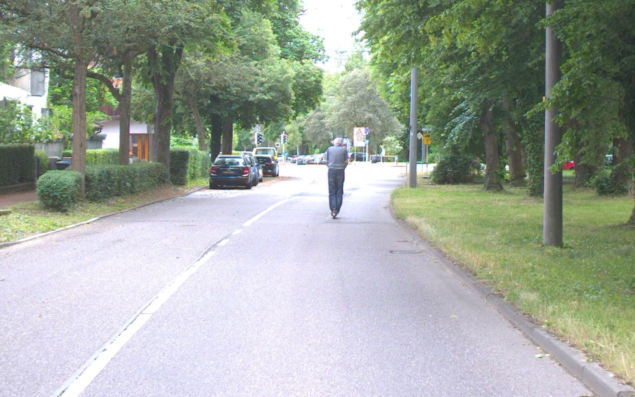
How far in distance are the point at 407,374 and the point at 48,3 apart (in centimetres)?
2552

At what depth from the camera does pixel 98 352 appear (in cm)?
1044

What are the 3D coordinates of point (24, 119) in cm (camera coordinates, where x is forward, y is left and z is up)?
(5468, 1152, 309)

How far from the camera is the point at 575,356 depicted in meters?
9.89

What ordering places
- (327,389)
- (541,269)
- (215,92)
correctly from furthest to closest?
(215,92)
(541,269)
(327,389)

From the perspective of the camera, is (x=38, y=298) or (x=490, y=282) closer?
(x=38, y=298)

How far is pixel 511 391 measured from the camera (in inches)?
355

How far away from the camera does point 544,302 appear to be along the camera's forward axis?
41.3 feet

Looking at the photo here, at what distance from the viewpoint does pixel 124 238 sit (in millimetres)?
23650

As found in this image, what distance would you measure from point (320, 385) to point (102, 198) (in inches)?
1041

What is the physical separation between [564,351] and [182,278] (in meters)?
7.02

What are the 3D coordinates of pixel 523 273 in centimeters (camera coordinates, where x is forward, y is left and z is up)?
(1562, -231, -83)

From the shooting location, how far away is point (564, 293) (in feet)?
44.3

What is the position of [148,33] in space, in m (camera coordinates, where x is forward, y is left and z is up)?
(35.44, 4.31, 4.18)

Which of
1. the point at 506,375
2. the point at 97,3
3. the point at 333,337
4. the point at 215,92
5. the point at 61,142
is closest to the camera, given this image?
the point at 506,375

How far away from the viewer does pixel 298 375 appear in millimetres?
9546

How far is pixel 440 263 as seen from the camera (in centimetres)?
1924

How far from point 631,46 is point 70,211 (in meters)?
14.4

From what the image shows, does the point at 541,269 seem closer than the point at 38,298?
No

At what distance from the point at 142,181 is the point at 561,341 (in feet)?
102

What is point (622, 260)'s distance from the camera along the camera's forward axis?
59.2 ft

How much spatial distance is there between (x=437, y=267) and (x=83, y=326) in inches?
294
